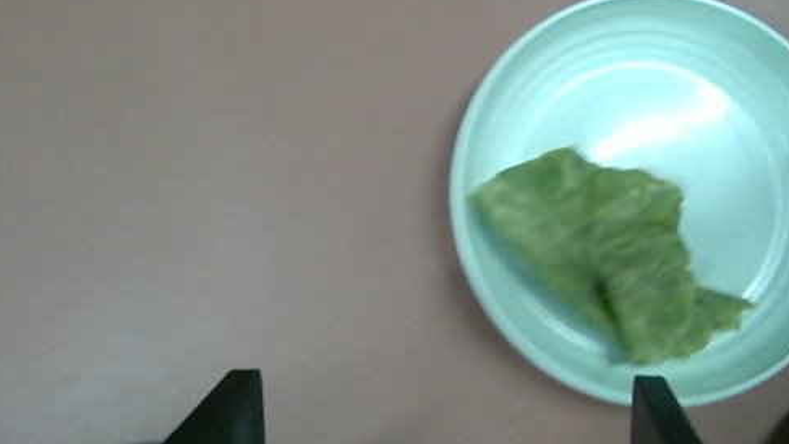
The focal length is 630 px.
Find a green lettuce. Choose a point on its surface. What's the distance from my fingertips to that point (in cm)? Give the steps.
Where the fingertips would meet: pixel (448, 405), depth ≈ 16.4 cm
Green lettuce: pixel (597, 229), depth ≈ 29.4 cm
Ahead = object depth - fingertip depth = 29.4 - 16.4 = 13.0 cm
Right of the fingertips ≈ 6.1 cm
Down from the fingertips ≈ -3.3 cm
Total distance = sqrt(ahead^2 + right^2 + down^2) = sqrt(13.0^2 + 6.1^2 + (-3.3)^2) = 14.7 cm
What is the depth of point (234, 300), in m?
0.30
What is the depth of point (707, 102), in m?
0.33
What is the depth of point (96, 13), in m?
0.32
